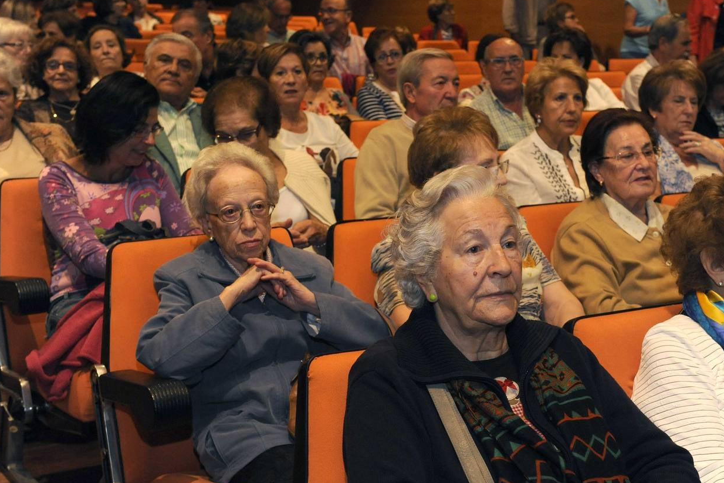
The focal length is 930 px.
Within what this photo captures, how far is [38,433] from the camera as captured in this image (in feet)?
11.3

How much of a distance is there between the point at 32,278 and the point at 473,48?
6.60 metres

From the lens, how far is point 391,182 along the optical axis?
10.6 ft

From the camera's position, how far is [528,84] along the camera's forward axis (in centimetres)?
382

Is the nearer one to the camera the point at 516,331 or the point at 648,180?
the point at 516,331

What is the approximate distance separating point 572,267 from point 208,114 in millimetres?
1300

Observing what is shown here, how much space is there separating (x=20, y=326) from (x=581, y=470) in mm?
1935

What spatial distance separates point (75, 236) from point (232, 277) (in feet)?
2.38

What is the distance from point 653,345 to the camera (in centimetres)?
178

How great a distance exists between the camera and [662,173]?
142 inches

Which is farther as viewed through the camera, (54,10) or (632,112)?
(54,10)

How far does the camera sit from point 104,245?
2.66 metres

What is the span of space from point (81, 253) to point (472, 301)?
138 cm

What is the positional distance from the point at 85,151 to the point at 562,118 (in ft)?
5.78

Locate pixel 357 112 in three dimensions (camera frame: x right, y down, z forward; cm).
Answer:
(-3, -78, 563)

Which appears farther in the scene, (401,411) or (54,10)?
(54,10)

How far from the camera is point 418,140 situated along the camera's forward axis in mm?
2475

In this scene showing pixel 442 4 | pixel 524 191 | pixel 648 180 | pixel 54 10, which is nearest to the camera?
pixel 648 180

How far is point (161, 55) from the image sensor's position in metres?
3.84

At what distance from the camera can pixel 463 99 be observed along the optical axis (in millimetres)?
5222

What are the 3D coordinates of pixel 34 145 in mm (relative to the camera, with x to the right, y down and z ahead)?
(-1270, -371, 3626)

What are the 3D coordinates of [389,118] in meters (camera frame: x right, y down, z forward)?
(0.16, -0.69, 5.23)

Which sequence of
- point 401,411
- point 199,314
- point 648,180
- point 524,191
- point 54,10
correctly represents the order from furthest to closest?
point 54,10
point 524,191
point 648,180
point 199,314
point 401,411
